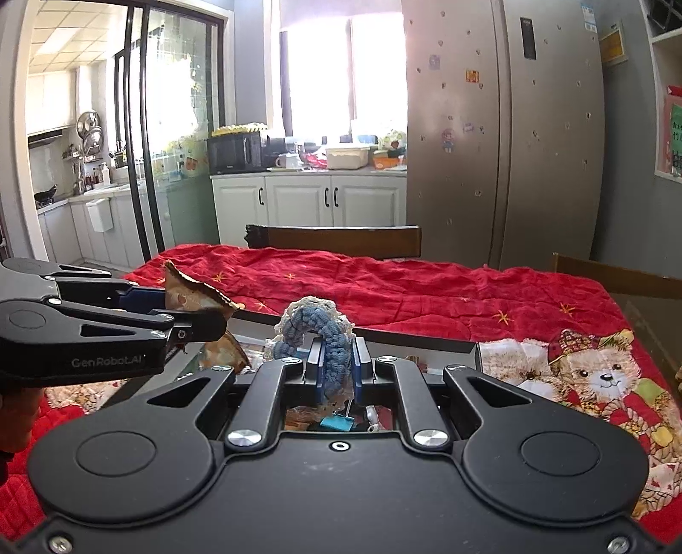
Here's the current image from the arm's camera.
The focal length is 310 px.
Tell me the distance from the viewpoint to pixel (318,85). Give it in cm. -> Approx. 204.5 cm.
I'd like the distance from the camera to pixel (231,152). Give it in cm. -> Approx. 195.8 cm.
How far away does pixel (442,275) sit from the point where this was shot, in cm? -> Approx. 52.0 cm.
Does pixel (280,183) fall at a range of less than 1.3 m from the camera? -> Nope.
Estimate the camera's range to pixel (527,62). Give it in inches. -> Approx. 36.7 in.
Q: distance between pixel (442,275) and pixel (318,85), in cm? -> Approx. 206.0 cm.
